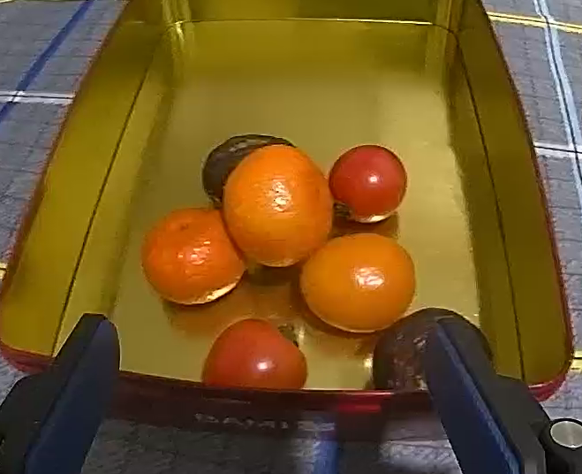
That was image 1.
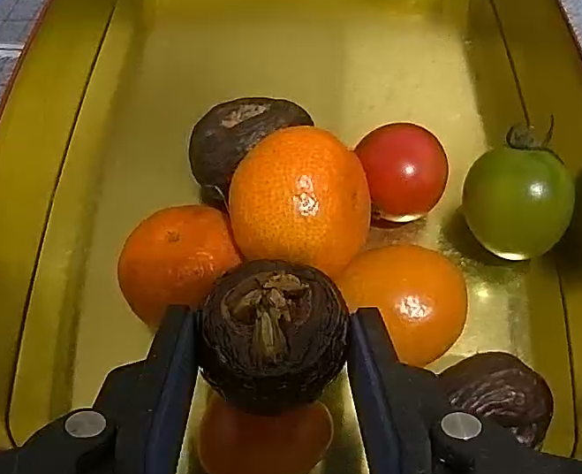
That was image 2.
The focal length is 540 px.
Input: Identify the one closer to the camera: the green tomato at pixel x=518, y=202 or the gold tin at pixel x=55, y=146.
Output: The green tomato is in front.
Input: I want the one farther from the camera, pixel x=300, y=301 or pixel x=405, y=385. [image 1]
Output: That would be pixel x=300, y=301.
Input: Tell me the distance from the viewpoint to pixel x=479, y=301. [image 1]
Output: About 20.4 cm.
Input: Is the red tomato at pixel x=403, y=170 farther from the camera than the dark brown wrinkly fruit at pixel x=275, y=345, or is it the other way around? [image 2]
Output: The red tomato, by depth.
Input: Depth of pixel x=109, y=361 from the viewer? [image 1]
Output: Maybe 10.4 cm.
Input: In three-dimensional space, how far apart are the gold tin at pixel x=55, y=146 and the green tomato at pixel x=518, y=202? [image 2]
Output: Straight line: 15.5 cm.
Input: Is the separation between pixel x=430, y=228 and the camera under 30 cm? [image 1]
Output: Yes
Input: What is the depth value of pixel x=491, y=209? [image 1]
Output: Pixel x=491, y=209 sits about 22.8 cm away.
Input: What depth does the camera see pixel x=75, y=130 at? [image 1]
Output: It's about 20.4 cm away.
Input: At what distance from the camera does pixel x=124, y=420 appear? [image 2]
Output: Pixel x=124, y=420 sits about 8.1 cm away.
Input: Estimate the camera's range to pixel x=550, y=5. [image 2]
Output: Pixel x=550, y=5 sits about 16.6 cm away.
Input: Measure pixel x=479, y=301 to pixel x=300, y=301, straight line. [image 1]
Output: ~7.0 cm
